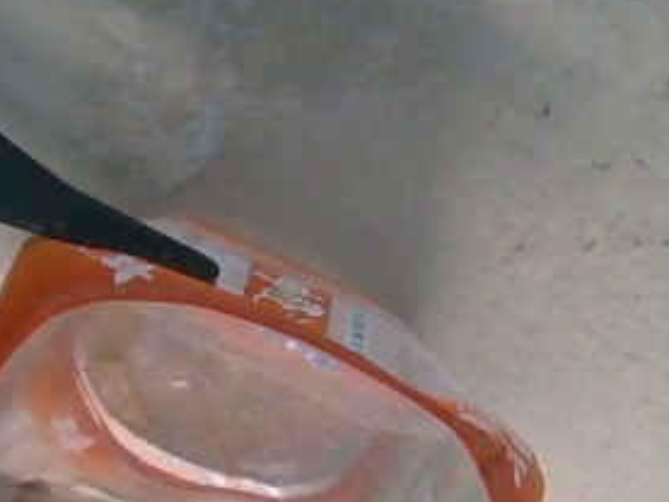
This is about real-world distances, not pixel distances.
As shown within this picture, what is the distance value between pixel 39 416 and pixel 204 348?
1.16 inches

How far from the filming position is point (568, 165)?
29.6cm

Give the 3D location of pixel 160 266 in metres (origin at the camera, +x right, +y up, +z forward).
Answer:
(-0.029, -0.003, 0.157)

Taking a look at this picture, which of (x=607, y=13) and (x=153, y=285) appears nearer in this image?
(x=153, y=285)

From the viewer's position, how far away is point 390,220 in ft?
0.96

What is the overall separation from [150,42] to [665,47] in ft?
0.49

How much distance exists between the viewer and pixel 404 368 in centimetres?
17.0

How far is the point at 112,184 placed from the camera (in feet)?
0.93

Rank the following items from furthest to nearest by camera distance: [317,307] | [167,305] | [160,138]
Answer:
[160,138], [317,307], [167,305]

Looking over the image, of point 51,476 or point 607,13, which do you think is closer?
point 51,476

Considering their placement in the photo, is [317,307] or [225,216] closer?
[317,307]

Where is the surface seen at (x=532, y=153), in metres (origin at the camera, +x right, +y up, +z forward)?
(0.057, 0.028, 0.295)

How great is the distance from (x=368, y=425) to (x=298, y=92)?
15.1 cm

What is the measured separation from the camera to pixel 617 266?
0.981ft

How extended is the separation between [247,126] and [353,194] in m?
0.04

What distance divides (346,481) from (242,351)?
29 mm

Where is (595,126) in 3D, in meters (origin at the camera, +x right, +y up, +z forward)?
(0.075, 0.036, 0.297)

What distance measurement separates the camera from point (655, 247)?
0.30 m

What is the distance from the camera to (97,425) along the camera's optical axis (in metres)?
0.16

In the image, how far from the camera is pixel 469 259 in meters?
0.29

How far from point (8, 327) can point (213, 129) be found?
0.15m

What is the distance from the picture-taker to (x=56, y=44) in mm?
280

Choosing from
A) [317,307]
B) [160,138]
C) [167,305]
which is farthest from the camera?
[160,138]
